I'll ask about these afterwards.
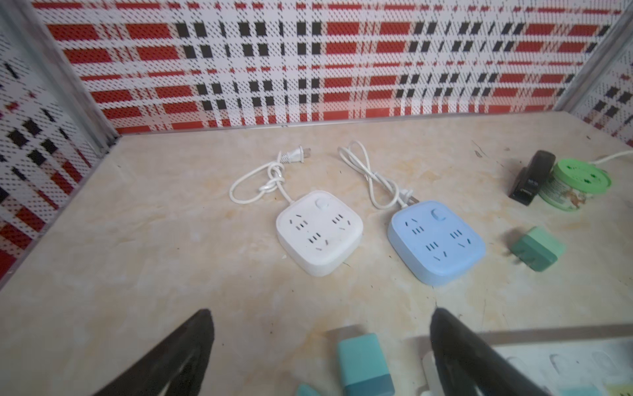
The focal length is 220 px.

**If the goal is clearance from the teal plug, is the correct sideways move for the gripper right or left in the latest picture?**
left

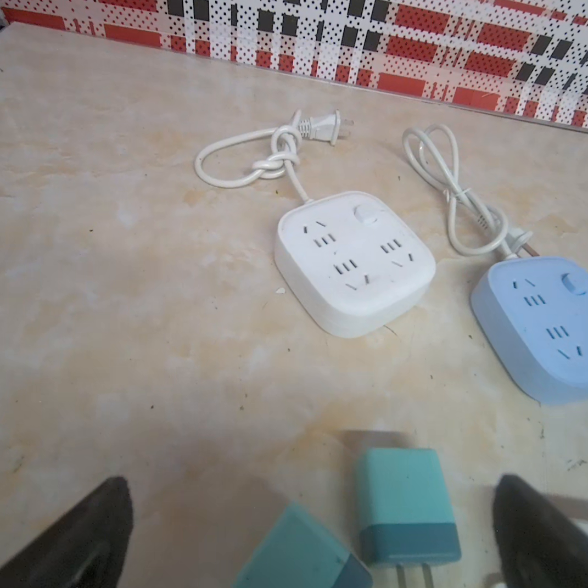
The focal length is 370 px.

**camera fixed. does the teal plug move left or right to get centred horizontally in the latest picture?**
left

